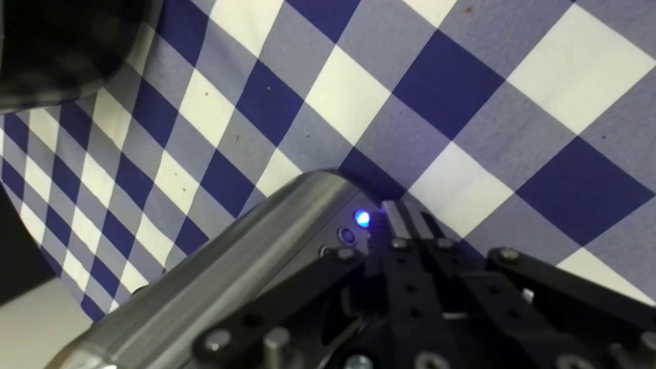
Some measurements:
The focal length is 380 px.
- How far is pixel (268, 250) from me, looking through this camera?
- Roughly 17.2 cm.
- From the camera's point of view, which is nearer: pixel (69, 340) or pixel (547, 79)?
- Pixel (547, 79).
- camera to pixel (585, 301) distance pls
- Roughly 10.2 cm.
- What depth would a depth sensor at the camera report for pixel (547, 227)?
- Roughly 21.1 cm.
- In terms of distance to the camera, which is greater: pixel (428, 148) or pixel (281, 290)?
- Pixel (428, 148).
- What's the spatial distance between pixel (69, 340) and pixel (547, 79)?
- Roughly 88.3 cm.
